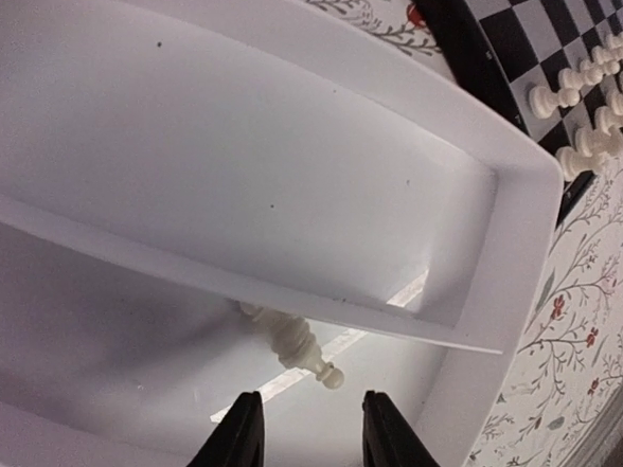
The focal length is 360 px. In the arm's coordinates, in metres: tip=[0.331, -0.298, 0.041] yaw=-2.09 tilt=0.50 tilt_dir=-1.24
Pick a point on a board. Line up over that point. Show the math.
Board: at (508, 31)
Where the gripper would land: (283, 361)
Error right in the picture ≈ 0.104 m
Error up in the picture ≈ 0.138 m
Picture right, in the arm's axes = (cos(yaw), sin(yaw)) = (cos(-2.09), sin(-2.09)) = (-0.496, -0.868)
Picture up, in the arm's axes = (-sin(yaw), cos(yaw)) = (0.868, -0.496)
Move = error right × picture right + error up × picture up = 0.104 × (-0.496, -0.868) + 0.138 × (0.868, -0.496) = (0.068, -0.159) m
Goal = tip + move = (0.331, -0.298) + (0.068, -0.159) = (0.399, -0.457) m
Distance to move = √(0.068² + (-0.159)²) = 0.173 m
Lined up before moving (within 0.02 m)? 0.173 ≥ 0.02, so no
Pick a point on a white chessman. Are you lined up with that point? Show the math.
White chessman: at (545, 102)
Where the gripper would land: (283, 361)
Error right in the picture ≈ 0.117 m
Error up in the picture ≈ 0.104 m
Picture right, in the arm's axes = (cos(yaw), sin(yaw)) = (cos(-2.09), sin(-2.09)) = (-0.496, -0.868)
Picture up, in the arm's axes = (-sin(yaw), cos(yaw)) = (0.868, -0.496)
Move = error right × picture right + error up × picture up = 0.117 × (-0.496, -0.868) + 0.104 × (0.868, -0.496) = (0.032, -0.153) m
Goal = tip + move = (0.331, -0.298) + (0.032, -0.153) = (0.363, -0.451) m
Distance to move = √(0.032² + (-0.153)²) = 0.156 m
Lined up (within 0.02 m)? 0.156 ≥ 0.02, so no
